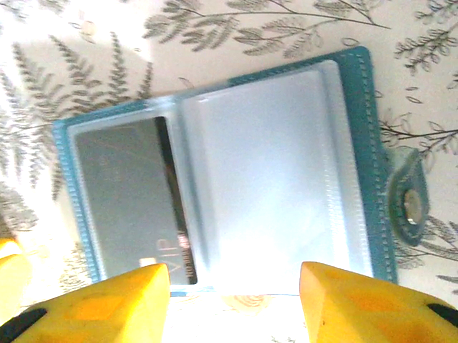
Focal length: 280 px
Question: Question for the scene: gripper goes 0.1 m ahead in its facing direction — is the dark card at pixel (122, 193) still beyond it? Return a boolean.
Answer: False

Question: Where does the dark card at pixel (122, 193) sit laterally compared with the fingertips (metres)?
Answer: The left/right displacement of the dark card at pixel (122, 193) relative to the tool tip is 0.057 m to the left.

